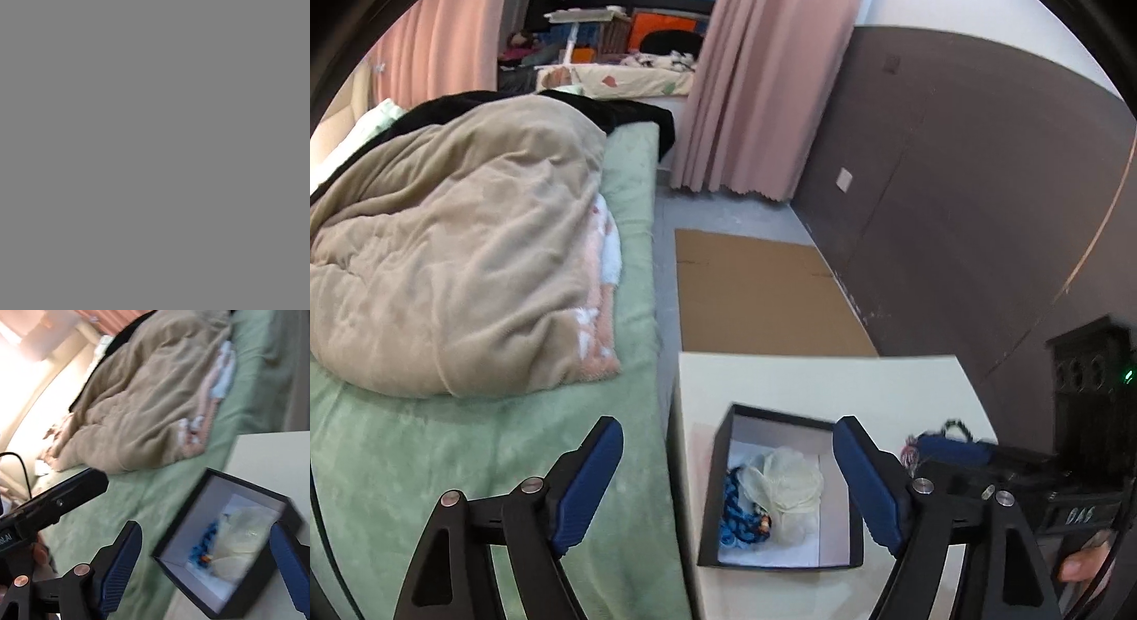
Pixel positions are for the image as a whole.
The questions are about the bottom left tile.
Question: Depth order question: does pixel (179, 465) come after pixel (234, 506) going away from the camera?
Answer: yep

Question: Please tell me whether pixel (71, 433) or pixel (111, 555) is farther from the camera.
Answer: pixel (71, 433)

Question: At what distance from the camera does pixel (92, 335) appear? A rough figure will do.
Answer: 215 centimeters

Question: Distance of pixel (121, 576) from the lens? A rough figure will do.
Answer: 9 centimeters

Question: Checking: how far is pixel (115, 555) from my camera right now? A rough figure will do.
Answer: 9 centimeters

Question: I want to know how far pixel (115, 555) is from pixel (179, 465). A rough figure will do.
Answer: 31 centimeters

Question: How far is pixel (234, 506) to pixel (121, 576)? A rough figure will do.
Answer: 20 centimeters

